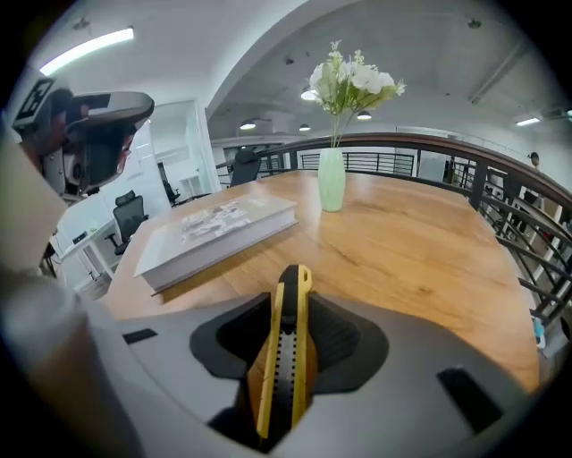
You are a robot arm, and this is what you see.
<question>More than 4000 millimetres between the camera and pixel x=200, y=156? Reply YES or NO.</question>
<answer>NO</answer>
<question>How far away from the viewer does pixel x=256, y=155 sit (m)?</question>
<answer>1.370 metres from the camera.</answer>
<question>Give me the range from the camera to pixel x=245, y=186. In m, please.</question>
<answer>About 0.705 metres from the camera.</answer>
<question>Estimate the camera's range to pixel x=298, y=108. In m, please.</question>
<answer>The camera is 5.031 metres from pixel x=298, y=108.</answer>
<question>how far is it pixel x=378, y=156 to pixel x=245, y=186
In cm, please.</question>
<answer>Somewhere around 707.4 centimetres.</answer>
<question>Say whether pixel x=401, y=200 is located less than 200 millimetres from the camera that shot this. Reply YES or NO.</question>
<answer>NO</answer>
